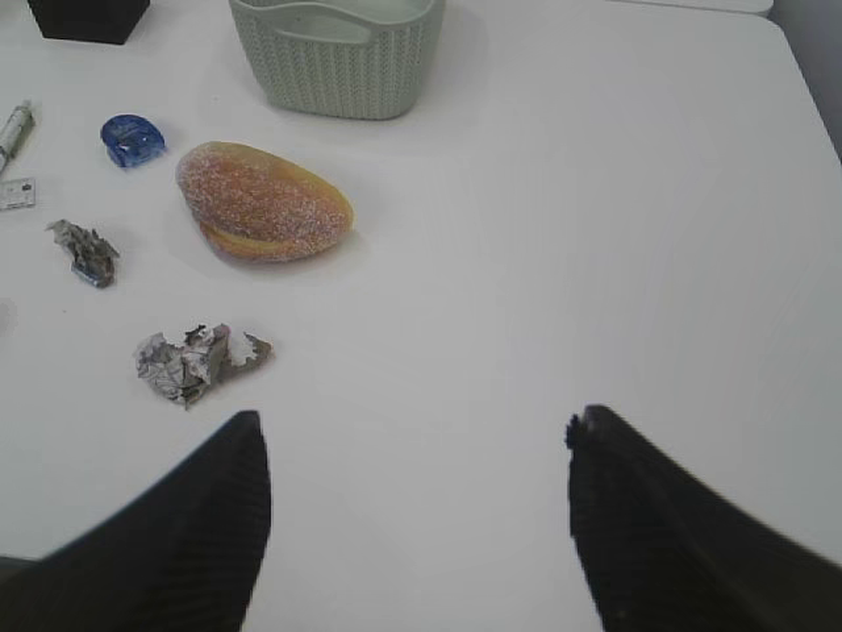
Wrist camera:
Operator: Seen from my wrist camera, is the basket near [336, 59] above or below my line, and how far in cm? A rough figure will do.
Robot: 3 cm up relative to the gripper axis.
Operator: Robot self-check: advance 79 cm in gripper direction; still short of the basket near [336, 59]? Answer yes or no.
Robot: no
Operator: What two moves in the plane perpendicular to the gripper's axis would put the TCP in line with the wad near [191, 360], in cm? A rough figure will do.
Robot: Move 12 cm left and 11 cm down.
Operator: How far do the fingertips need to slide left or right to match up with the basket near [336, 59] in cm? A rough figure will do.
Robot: Estimate: 5 cm left.
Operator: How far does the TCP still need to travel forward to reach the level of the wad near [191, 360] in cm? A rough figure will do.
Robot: About 21 cm along the axis.
